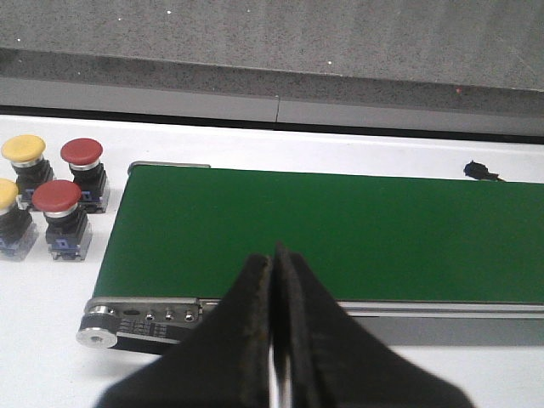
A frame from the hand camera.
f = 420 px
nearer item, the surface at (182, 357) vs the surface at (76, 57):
the surface at (182, 357)
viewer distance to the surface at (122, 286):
31.8 cm
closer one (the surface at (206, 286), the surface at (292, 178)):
the surface at (206, 286)
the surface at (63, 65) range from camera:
52.1 cm
